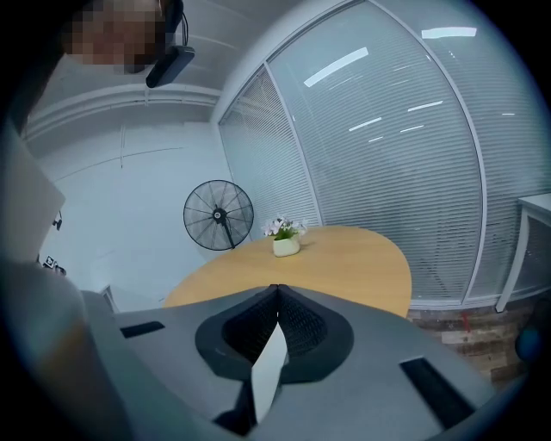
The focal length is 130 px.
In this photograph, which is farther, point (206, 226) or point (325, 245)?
point (206, 226)

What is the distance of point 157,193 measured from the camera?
3.977 ft

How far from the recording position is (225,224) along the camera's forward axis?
4.685 ft

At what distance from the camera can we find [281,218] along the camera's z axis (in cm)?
60.1

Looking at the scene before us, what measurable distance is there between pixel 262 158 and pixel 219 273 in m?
1.079

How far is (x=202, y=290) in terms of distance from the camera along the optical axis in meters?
0.441

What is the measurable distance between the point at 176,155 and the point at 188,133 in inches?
15.87

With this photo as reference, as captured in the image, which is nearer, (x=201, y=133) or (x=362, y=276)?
(x=362, y=276)

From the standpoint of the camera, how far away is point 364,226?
0.763 metres

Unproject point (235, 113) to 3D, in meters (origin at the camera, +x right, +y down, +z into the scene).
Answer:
(-0.508, -1.298, 1.277)

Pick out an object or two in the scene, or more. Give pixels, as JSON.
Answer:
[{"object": "white sheet", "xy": [269, 370]}]

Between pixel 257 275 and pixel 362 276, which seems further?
pixel 257 275

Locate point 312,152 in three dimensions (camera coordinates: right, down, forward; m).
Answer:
(0.258, -0.489, 0.865)

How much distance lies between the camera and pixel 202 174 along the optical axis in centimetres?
155.6

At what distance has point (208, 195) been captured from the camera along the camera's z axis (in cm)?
133.3

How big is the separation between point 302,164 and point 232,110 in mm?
1278

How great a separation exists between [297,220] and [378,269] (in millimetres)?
858

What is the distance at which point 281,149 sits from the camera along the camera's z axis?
3.376 feet
